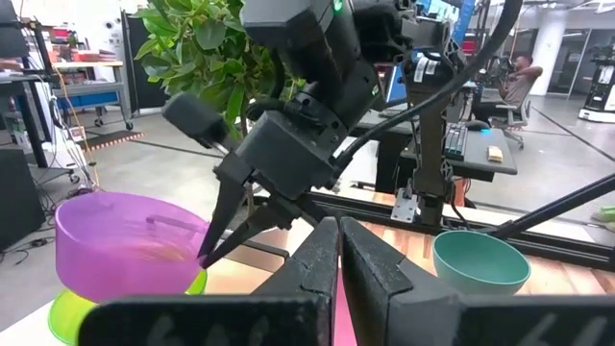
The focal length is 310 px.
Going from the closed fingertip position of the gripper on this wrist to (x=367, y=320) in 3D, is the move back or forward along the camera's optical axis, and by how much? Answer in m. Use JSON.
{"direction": "back", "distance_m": 0.038}

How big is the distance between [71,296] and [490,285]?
516 millimetres

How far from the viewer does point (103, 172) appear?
318.9 centimetres

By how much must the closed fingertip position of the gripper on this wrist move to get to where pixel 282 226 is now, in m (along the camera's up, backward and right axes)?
(-0.019, -0.130, -0.032)

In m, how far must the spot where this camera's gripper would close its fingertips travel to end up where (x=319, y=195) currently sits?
0.74

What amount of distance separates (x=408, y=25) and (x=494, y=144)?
1.13m

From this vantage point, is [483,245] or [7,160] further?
[7,160]

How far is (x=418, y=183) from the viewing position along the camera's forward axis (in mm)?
667

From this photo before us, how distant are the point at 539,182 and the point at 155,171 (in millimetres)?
4003

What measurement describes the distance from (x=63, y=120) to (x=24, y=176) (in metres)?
1.27

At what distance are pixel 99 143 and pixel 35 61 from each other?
1.50m

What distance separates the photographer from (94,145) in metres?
3.99

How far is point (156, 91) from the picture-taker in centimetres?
540.4

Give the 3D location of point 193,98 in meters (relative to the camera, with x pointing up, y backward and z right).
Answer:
(0.058, -0.233, -0.088)

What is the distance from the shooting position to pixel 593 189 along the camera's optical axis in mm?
572

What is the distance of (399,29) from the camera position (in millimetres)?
247

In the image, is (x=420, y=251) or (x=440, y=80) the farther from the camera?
(x=420, y=251)

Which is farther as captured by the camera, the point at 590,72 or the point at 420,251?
the point at 590,72

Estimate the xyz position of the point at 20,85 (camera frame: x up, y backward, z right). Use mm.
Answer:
(813, -2749, -2583)

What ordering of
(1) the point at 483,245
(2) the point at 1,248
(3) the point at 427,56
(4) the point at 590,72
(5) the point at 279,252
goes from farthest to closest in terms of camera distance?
(4) the point at 590,72 > (2) the point at 1,248 > (1) the point at 483,245 > (3) the point at 427,56 > (5) the point at 279,252

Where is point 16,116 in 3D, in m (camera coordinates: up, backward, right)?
(0.587, -3.046, -2.901)

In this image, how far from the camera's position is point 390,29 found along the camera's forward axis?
0.24 metres

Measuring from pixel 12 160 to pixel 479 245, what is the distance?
260.9cm

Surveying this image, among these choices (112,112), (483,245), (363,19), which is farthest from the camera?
(112,112)

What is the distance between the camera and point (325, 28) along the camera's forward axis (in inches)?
7.68

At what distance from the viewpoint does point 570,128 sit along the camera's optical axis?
4.88 meters

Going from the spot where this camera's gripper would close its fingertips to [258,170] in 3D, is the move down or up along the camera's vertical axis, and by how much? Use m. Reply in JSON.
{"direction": "up", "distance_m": 0.023}
